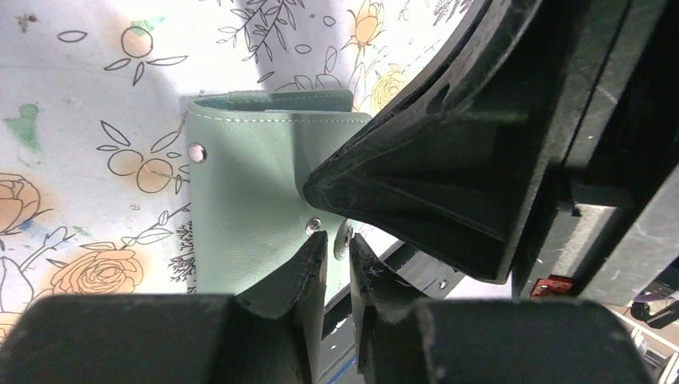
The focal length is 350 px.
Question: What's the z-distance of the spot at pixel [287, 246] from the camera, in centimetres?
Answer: 15.2 centimetres

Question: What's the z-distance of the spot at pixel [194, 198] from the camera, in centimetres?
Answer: 12.2 centimetres

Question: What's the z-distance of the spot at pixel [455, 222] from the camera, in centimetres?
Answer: 11.8 centimetres

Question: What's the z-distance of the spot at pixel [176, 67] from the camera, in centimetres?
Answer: 10.6 centimetres

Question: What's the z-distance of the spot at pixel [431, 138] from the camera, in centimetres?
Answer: 9.6 centimetres

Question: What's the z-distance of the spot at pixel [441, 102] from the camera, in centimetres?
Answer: 8.1 centimetres

